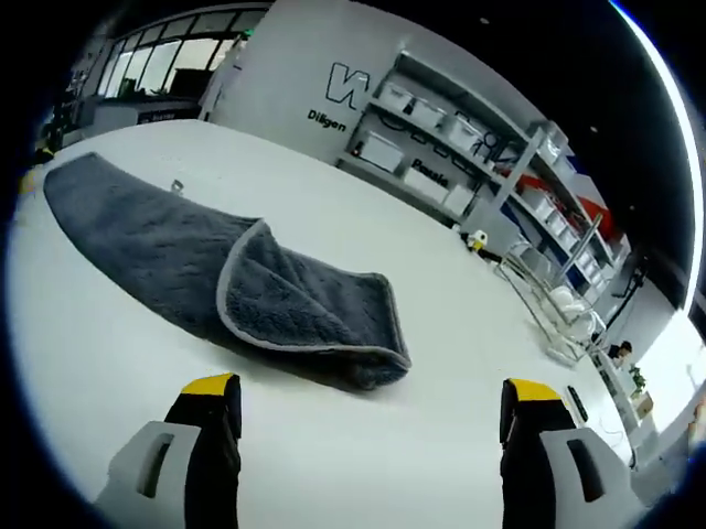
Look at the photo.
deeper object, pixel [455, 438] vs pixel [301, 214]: Pixel [301, 214].
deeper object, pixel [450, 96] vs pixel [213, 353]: Pixel [450, 96].
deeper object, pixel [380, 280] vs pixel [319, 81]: Pixel [319, 81].
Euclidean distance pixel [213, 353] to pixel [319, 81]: 277.1 cm.
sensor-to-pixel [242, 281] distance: 16.8 cm.
